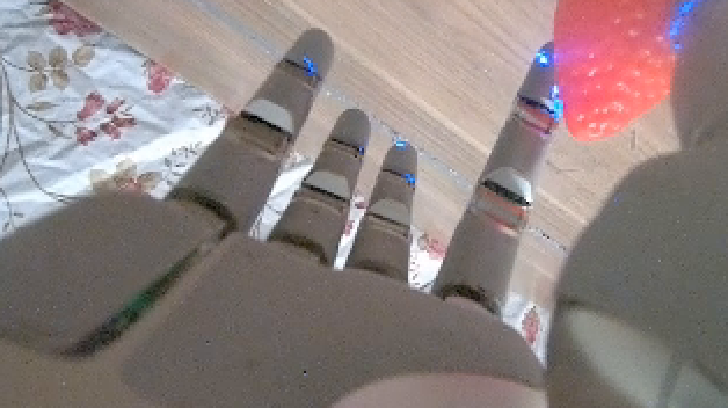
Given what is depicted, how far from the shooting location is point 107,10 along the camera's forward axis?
1.648ft

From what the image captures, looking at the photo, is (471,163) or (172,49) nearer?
(471,163)

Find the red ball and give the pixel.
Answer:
(615, 66)

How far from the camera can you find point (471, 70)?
10.05 inches

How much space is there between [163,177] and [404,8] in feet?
1.428

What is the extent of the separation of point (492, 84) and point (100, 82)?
1.570 feet

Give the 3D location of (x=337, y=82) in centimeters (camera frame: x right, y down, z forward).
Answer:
(-1.7, -8.0, 36.5)

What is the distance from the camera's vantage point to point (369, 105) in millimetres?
374

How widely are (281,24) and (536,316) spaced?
22.21 inches

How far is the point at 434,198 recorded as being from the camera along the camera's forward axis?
1.653ft

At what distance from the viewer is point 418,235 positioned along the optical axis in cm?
68.9

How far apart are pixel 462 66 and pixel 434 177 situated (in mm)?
198

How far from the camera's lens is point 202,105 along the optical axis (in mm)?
610

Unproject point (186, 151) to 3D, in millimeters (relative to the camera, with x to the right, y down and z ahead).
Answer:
(-193, -57, 605)

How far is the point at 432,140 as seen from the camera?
0.370m

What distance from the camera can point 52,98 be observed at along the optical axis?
0.572 m
